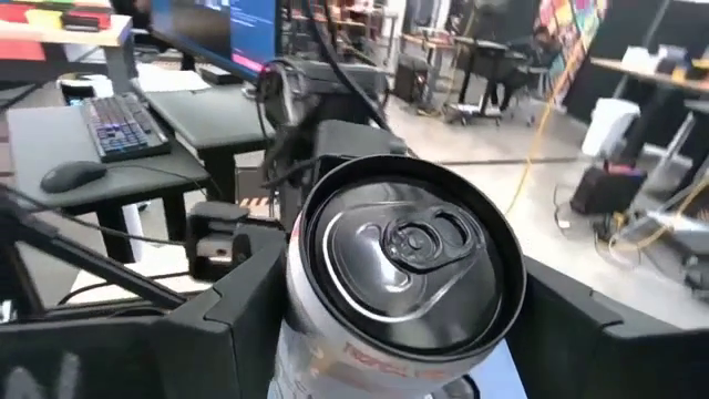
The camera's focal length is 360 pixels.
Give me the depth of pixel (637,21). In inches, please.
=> 160.3 in.
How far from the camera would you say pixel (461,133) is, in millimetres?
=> 4196 mm.
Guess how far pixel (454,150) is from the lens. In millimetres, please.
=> 3764 mm.
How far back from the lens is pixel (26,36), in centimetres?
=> 126.6 cm.
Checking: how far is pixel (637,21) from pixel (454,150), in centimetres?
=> 269.8 cm.
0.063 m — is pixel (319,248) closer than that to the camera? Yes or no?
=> No.
